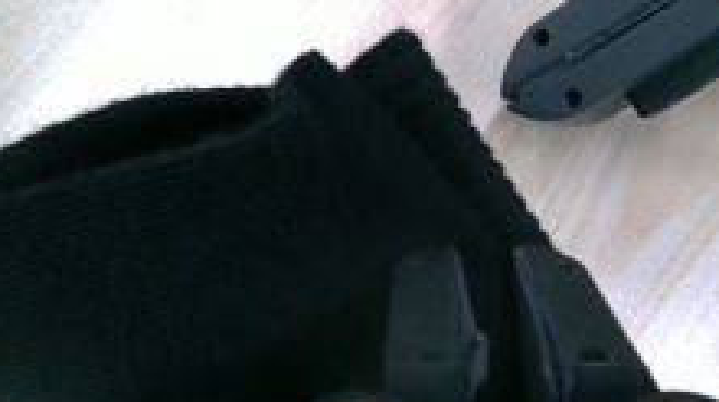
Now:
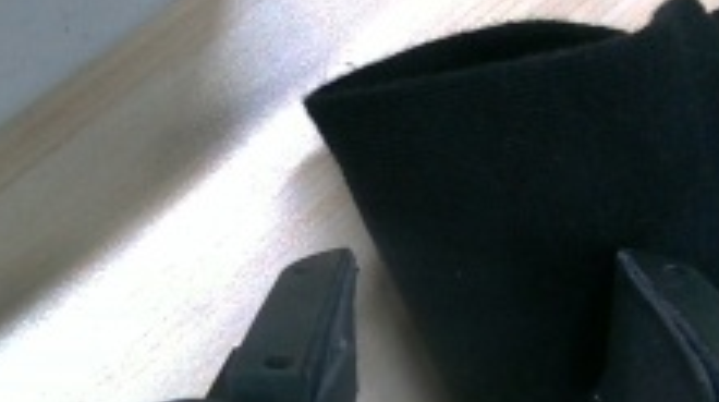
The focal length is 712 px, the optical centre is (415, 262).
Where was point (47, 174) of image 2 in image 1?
out of view
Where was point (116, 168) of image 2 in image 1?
out of view
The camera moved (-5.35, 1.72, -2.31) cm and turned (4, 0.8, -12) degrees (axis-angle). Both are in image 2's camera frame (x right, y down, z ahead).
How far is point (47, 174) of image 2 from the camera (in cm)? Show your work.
In image 1: out of view, so can't triangulate
Estimated depth ≈ 12.0 cm
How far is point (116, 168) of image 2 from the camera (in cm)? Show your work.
In image 1: out of view, so can't triangulate
Estimated depth ≈ 12.3 cm
